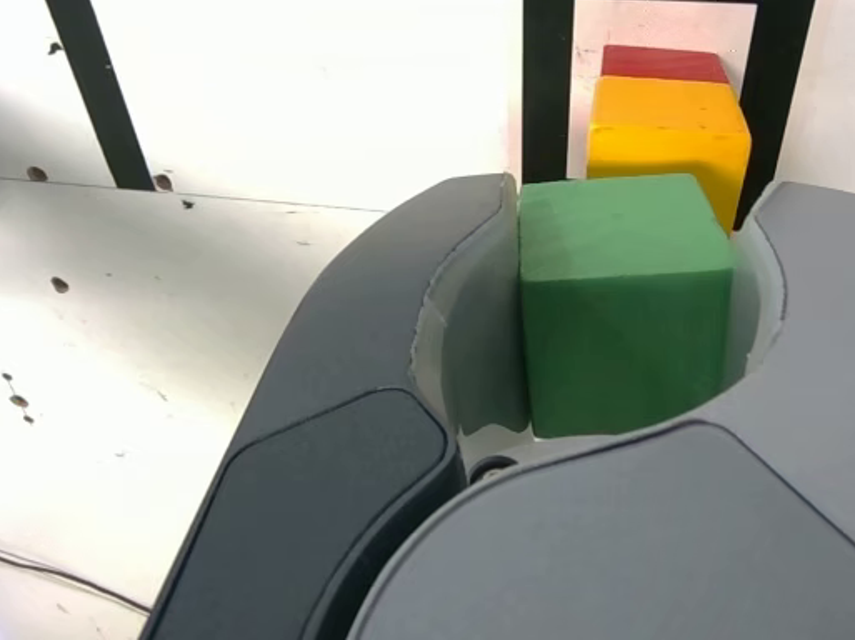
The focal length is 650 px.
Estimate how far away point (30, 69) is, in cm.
27.1
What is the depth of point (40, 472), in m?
0.43
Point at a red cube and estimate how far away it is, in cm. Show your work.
Pixel: (664, 60)
Edge pixels: (603, 60), (726, 68)
Size in pixels = sqrt((726 - 603)^2 + (68 - 60)^2) = 123 px
Real size ≈ 4.0 cm
Depth = focal length * real size / size in pixels = 650 * 4.0 / 123 = 21.1 cm
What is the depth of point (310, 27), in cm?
24.4
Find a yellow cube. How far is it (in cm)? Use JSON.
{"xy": [667, 150], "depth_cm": 16.3}
